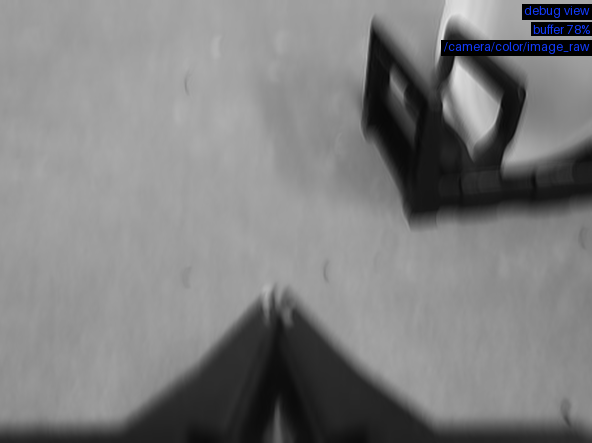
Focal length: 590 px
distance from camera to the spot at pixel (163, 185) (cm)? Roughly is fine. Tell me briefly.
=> About 37 cm from the camera.
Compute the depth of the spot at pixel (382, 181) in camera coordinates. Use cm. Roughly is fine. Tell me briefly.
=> 37 cm from the camera.
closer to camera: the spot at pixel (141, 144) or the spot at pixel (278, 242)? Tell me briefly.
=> It's the spot at pixel (278, 242).
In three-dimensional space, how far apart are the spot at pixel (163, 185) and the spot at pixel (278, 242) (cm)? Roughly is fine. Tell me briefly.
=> approx 9 cm
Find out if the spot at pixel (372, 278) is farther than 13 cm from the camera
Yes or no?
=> Yes.
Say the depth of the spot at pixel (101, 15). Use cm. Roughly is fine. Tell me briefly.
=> 62 cm from the camera.
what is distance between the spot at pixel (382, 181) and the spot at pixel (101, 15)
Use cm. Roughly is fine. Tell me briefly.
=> Best guess: 41 cm.
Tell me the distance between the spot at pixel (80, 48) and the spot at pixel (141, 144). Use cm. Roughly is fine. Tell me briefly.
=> Around 20 cm, point to point.
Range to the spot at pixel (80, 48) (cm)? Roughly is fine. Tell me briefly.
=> I'd say 55 cm.
